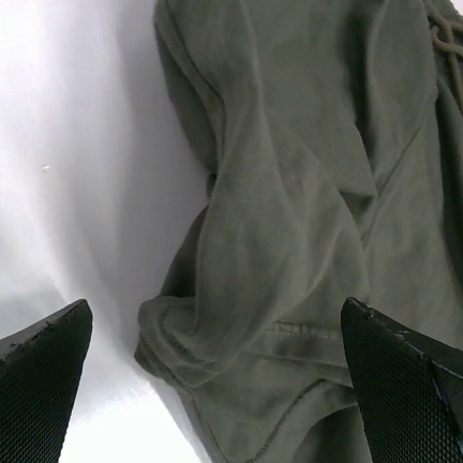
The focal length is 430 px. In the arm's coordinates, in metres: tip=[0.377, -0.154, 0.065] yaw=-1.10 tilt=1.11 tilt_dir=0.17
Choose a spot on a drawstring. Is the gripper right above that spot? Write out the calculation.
Drawstring: at (447, 45)
Spot straight below the gripper: (167, 312)
Error right in the picture ≈ 0.219 m
Error up in the picture ≈ 0.195 m
Picture right, in the arm's axes = (cos(yaw), sin(yaw)) = (cos(-1.10), sin(-1.10)) = (0.454, -0.891)
Picture up, in the arm's axes = (-sin(yaw), cos(yaw)) = (0.891, 0.454)
Move = error right * picture right + error up * picture up = 0.219 * (0.454, -0.891) + 0.195 * (0.891, 0.454) = (0.273, -0.107) m
Goal = tip + move = (0.377, -0.154) + (0.273, -0.107) = (0.650, -0.261) m
Length of the move = sqrt(0.273^2 + (-0.107)^2) = 0.293 m
Lined up (within 0.02 m)? 0.293 >= 0.02, so no
